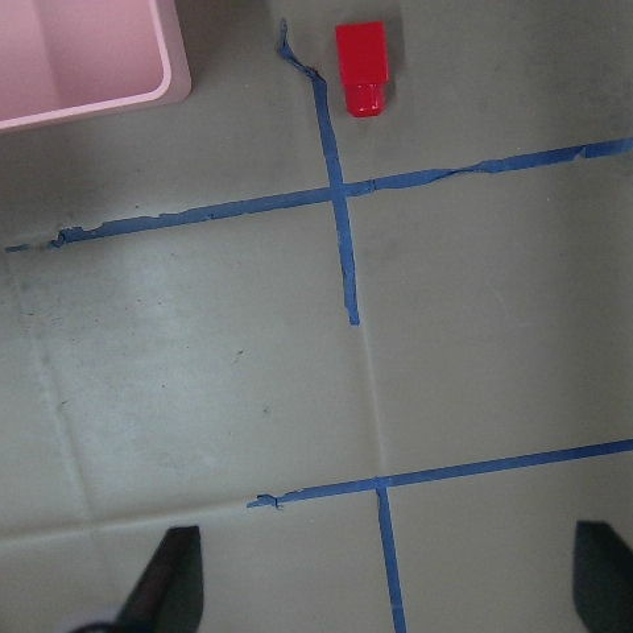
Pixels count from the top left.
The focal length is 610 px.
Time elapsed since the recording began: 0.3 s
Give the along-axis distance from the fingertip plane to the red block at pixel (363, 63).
26.5 centimeters ahead.

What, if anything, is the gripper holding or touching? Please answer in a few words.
Nothing visible

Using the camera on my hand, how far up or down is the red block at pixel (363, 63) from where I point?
Jog 19.5 centimeters up.

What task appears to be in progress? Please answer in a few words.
Possibly moving an object into a container

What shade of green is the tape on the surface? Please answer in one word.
Blue

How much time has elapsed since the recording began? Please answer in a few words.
0.3 s

